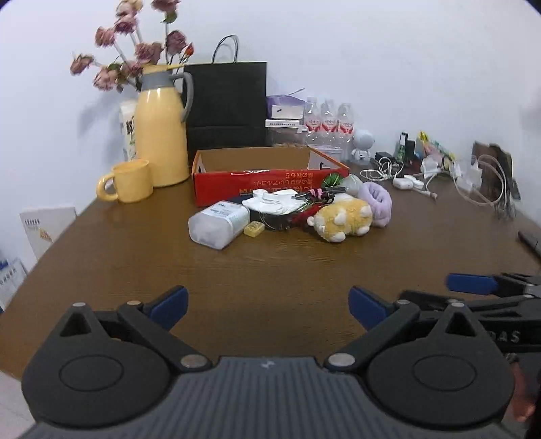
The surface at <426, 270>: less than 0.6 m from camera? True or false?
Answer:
true
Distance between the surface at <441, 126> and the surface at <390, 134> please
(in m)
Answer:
roughly 0.293 m
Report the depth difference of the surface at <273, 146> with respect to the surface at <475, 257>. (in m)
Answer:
roughly 0.392 m
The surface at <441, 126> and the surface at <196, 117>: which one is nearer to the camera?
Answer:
the surface at <196, 117>
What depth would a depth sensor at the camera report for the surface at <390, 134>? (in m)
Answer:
roughly 0.873 m
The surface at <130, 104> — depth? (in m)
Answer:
roughly 0.579 m
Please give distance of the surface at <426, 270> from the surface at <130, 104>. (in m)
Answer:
roughly 0.794 m
